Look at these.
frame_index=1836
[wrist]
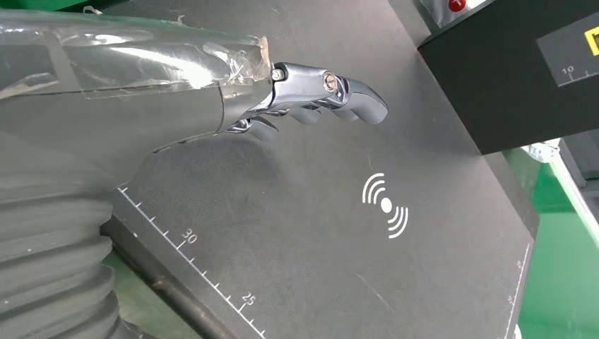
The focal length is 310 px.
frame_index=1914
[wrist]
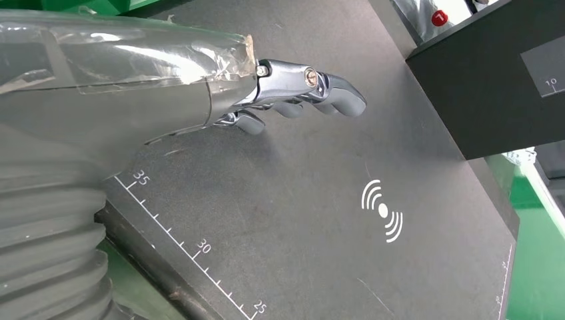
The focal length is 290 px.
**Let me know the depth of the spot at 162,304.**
Estimated at 13.5 centimeters.

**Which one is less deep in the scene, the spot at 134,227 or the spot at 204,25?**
The spot at 134,227 sits closer.

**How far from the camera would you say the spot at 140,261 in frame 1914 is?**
Depth: 13.0 centimeters.

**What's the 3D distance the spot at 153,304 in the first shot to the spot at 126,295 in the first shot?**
Close to 1.3 centimeters.

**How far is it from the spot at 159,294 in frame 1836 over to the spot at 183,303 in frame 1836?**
It comes to 1.2 centimeters.

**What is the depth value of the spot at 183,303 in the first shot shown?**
The spot at 183,303 in the first shot shown sits about 14.5 centimeters away.

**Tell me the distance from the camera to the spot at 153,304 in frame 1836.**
About 14.3 centimeters from the camera.

